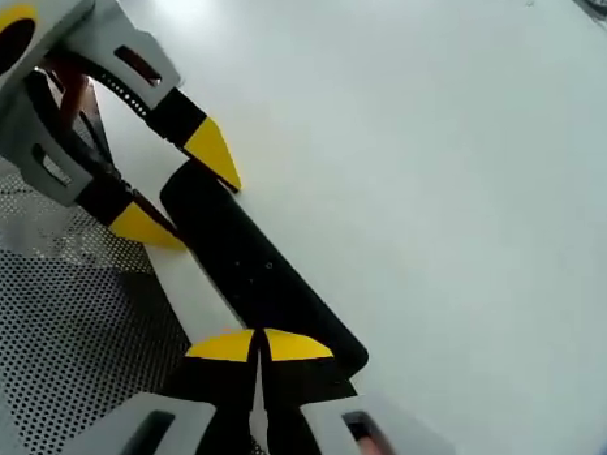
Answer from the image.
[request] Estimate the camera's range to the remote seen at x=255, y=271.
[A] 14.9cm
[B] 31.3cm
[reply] A
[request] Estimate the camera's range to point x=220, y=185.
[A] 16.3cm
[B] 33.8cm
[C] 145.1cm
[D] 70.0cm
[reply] A
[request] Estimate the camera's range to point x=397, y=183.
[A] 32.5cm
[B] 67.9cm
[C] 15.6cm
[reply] C
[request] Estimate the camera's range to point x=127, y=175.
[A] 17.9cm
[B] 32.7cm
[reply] A
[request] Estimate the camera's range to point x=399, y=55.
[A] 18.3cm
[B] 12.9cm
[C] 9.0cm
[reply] A
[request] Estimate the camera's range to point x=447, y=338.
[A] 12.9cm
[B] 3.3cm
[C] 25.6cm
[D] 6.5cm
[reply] A
